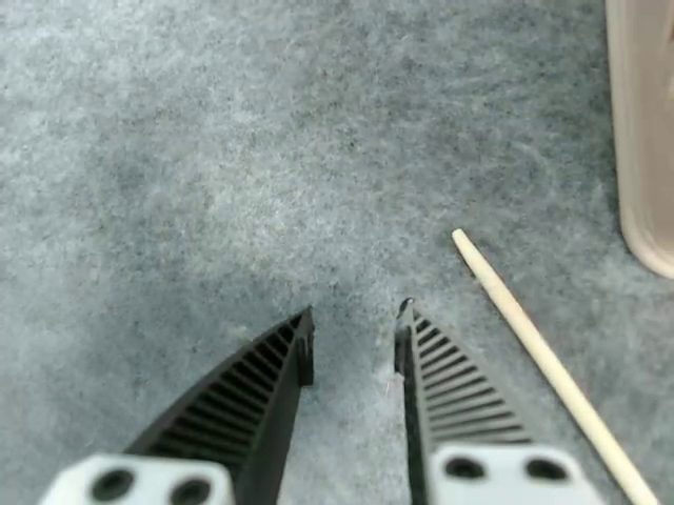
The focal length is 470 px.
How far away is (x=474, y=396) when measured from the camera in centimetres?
9.1

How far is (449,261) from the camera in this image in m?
0.150

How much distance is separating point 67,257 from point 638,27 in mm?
206

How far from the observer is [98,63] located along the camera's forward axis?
0.198 metres

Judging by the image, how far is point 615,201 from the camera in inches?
5.67

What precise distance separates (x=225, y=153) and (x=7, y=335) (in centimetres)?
10.6

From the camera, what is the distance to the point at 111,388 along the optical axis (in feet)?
0.537

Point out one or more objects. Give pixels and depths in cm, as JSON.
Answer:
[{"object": "loose chopstick", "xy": [541, 367], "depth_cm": 13.7}, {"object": "basket wall", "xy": [642, 126], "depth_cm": 13.7}]

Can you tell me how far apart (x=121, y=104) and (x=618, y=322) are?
192mm

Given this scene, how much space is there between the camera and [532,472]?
7.3cm

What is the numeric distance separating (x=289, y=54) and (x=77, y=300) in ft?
0.394

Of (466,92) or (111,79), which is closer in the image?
(466,92)

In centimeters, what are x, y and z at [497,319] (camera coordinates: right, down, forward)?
(4.9, 2.0, 14.4)

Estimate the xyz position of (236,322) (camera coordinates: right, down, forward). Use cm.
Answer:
(-3.4, 2.3, 15.9)

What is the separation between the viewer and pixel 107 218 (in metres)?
0.179

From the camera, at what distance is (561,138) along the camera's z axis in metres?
0.152

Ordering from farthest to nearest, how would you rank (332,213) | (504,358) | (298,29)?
(298,29), (332,213), (504,358)

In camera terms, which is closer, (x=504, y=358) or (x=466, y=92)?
(x=504, y=358)
